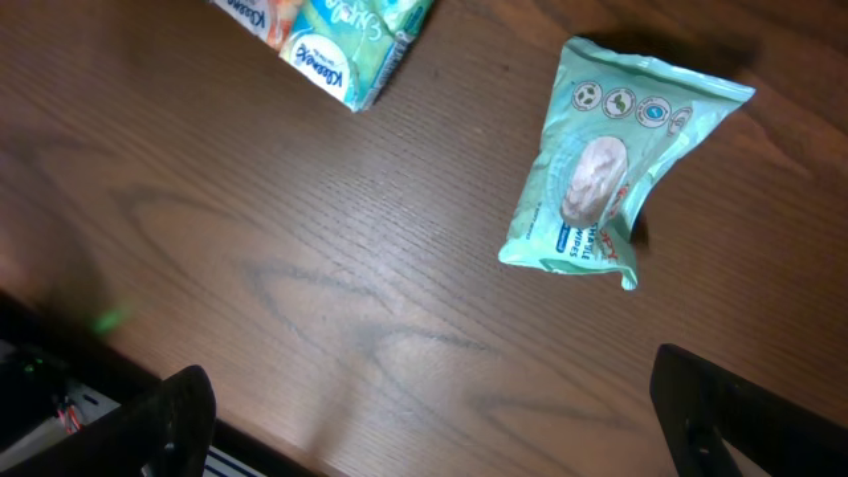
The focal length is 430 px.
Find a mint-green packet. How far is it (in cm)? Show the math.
Location: (637, 107)
Endpoints: (595, 272), (661, 62)
Size in pixels = sqrt((661 - 595)**2 + (272 - 62)**2) = 220 px
Physical size ~ 10.3 cm
Distance from the camera = focal length * physical size / size in pixels = 430 * 10.3 / 220 = 20.1 cm
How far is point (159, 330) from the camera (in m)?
0.356
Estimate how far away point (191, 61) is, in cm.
26.7
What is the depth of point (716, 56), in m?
0.206
